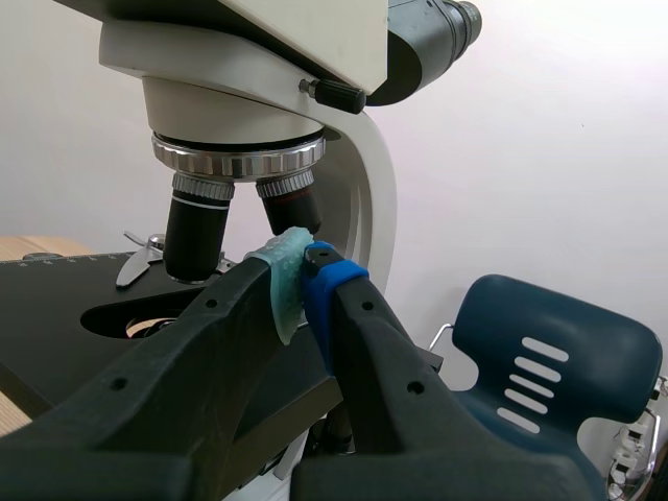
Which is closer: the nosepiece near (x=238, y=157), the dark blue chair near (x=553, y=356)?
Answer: nosepiece
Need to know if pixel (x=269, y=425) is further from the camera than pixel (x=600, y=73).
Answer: no
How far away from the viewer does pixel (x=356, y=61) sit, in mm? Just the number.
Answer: 148
